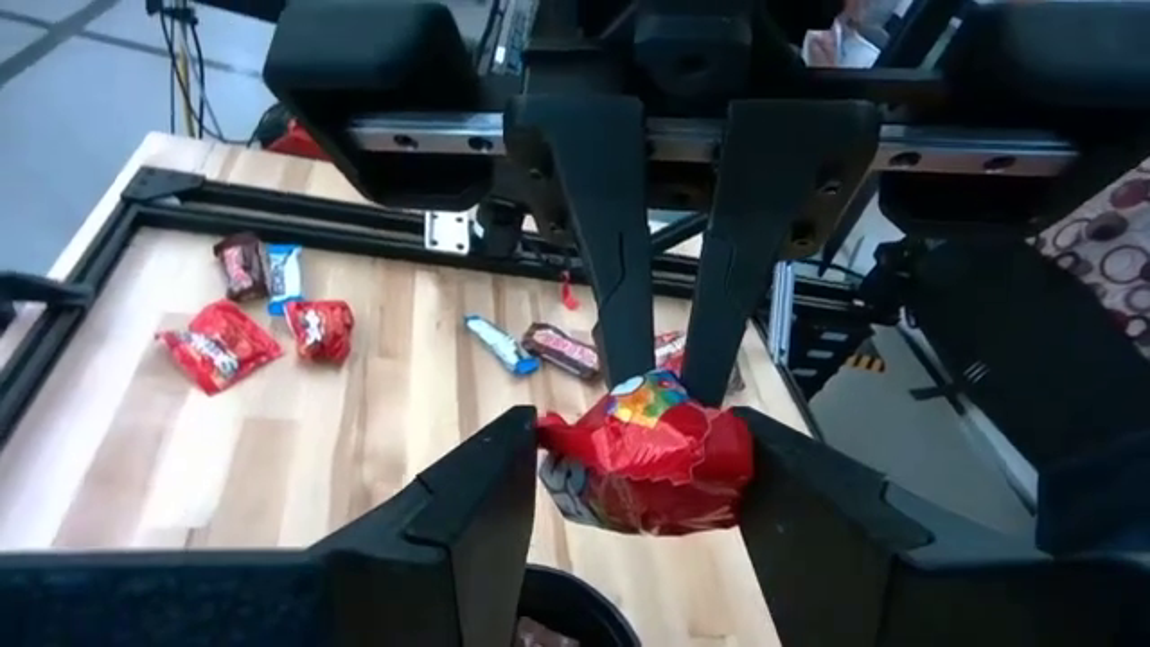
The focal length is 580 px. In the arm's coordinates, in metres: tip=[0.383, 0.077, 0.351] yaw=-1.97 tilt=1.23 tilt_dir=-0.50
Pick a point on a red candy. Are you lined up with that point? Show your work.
Red candy: at (651, 462)
Where the gripper would land if lowered vertically: (634, 430)
Error right in the image: about 0.000 m
Error up in the image: about -0.012 m
Image right, in the arm's axes = (cos(yaw), sin(yaw)) = (cos(-1.97), sin(-1.97)) = (-0.389, -0.921)
Image up, in the arm's axes = (-sin(yaw), cos(yaw)) = (0.921, -0.389)
Move = error right * image right + error up * image up = 0.000 * (-0.389, -0.921) + (-0.012) * (0.921, -0.389) = (-0.011, 0.005) m
Target = tip + move = (0.383, 0.077) + (-0.011, 0.005) = (0.372, 0.082) m
Distance to move = sqrt((-0.011)^2 + 0.005^2) = 0.012 m
Lined up (within 0.02 m)? 0.012 < 0.02, so yes
